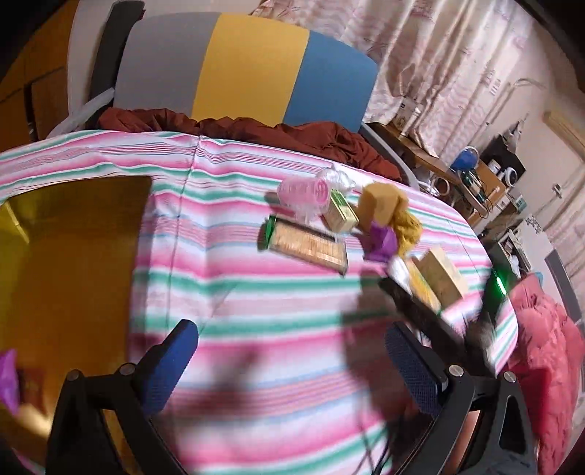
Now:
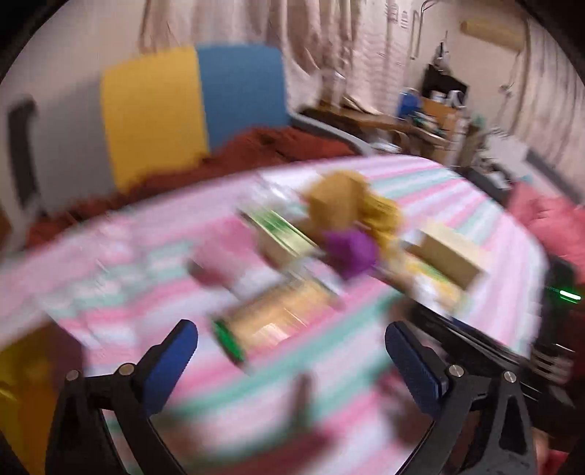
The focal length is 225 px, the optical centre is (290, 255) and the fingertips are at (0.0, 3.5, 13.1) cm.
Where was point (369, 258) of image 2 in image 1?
[390, 250]
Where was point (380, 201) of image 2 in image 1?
[412, 219]
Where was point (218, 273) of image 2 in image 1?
[288, 209]
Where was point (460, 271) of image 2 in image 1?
[446, 294]
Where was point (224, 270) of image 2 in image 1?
[293, 209]
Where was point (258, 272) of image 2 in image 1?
[314, 221]
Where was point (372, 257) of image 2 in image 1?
[392, 251]
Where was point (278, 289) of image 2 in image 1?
[319, 234]
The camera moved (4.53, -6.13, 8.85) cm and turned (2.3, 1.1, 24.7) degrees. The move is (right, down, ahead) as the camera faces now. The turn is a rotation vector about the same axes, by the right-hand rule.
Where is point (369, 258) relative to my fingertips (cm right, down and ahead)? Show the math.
Match in image 1: (390, 250)
Lens distortion: too large to triangulate
Depth ≈ 22.8 cm
Right of the camera ≈ 8.4 cm
Down from the camera ≈ 0.4 cm
Offset = (right, down, depth) - fingertips = (8.4, 0.4, 22.8) - (0.0, 3.5, 13.1) = (8.4, -3.1, 9.7) cm
Between the fingers? no
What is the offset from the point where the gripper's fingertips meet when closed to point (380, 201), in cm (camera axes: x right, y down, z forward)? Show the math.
Match in image 1: (412, 219)
Lens distortion: too large to triangulate
Depth ≈ 25.1 cm
Right of the camera ≈ 10.8 cm
Down from the camera ≈ -6.5 cm
Offset = (right, down, depth) - fingertips = (10.8, -6.5, 25.1) - (0.0, 3.5, 13.1) = (10.8, -10.0, 12.0) cm
Between the fingers? no
